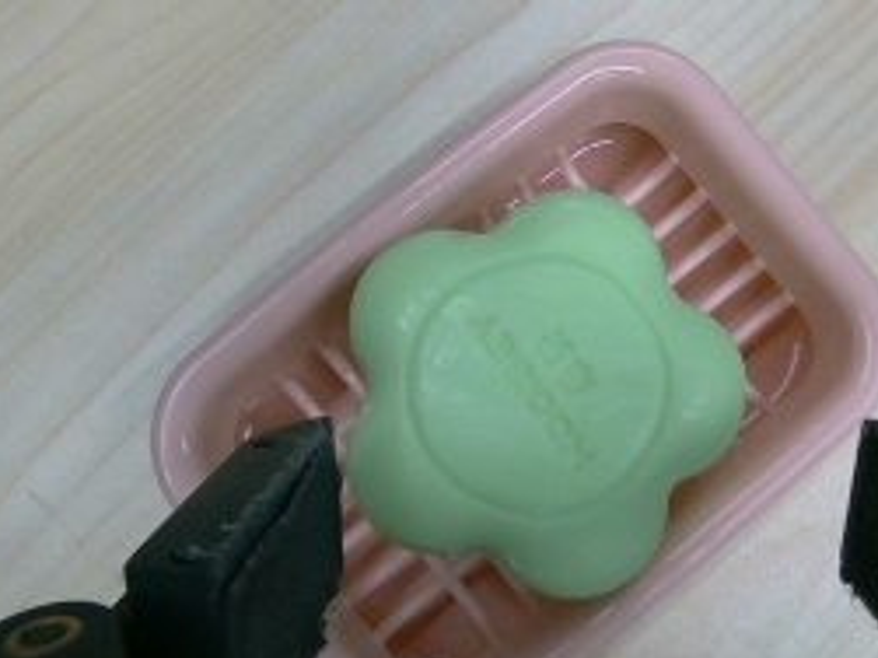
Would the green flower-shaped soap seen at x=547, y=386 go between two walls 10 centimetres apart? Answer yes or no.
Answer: yes
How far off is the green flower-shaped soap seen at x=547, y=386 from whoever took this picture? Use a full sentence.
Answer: Relative to the camera, the green flower-shaped soap seen at x=547, y=386 sits at a depth of 11.3 centimetres.
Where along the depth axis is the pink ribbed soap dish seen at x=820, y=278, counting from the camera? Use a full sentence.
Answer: The estimated depth of the pink ribbed soap dish seen at x=820, y=278 from the camera is 13.8 centimetres.
